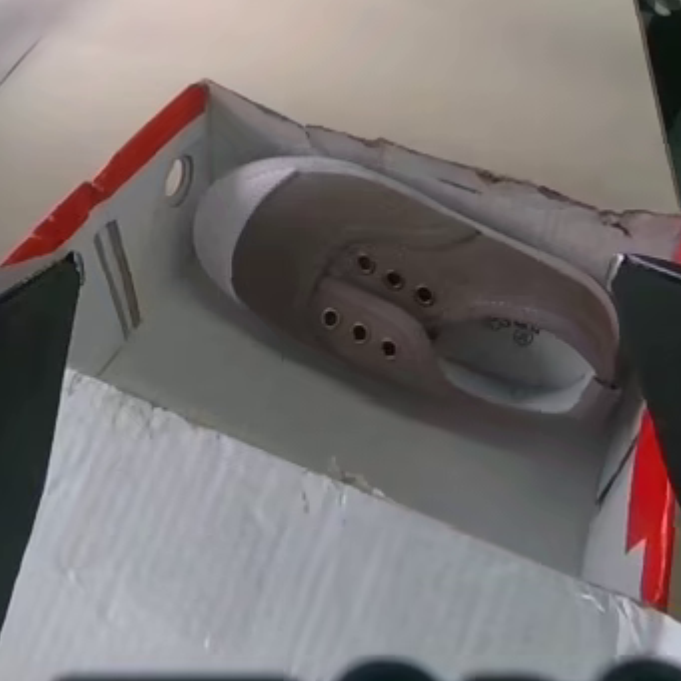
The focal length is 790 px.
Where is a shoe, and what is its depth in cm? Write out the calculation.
Position in the image: (446, 308)
Edge pixels: (206, 193), (613, 387)
Span in pixels = sqrt((613 - 206)^2 + (387 - 193)^2) = 451 px
True span: about 16.4 cm
Depth = focal length * true span / span in pixels = 790 * 16.4 / 451 = 28.7 cm
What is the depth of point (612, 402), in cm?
26.3
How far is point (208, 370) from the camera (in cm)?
30.6
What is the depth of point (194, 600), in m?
0.18
